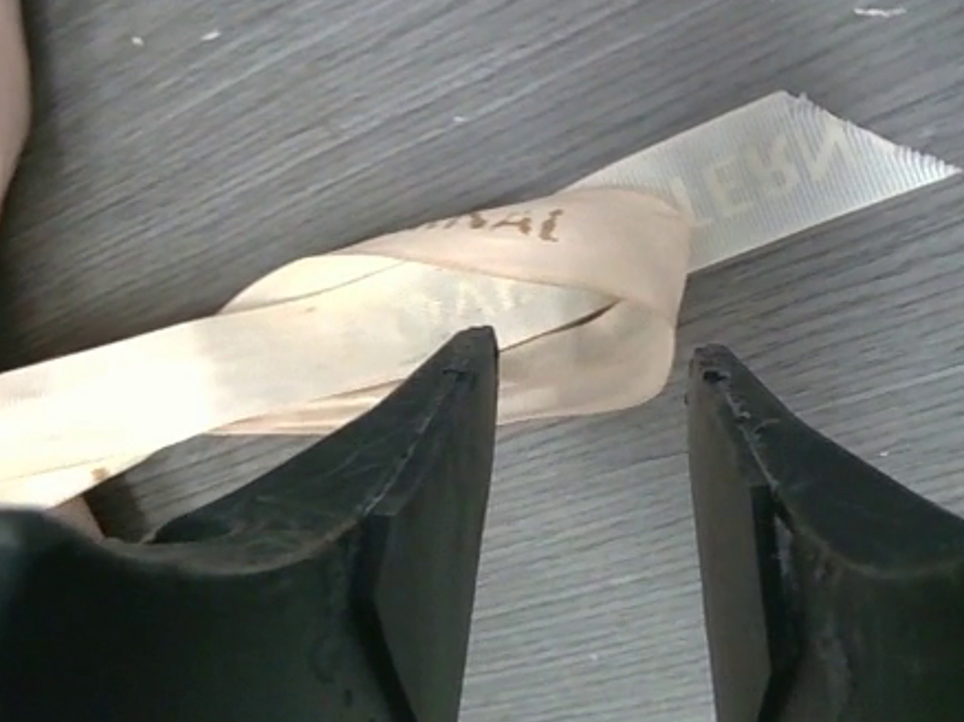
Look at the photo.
- the beige ribbon offset from gripper (L/R) (millimeters; use signs: + is left): 5
- depth to the beige ribbon (millimeters): 177
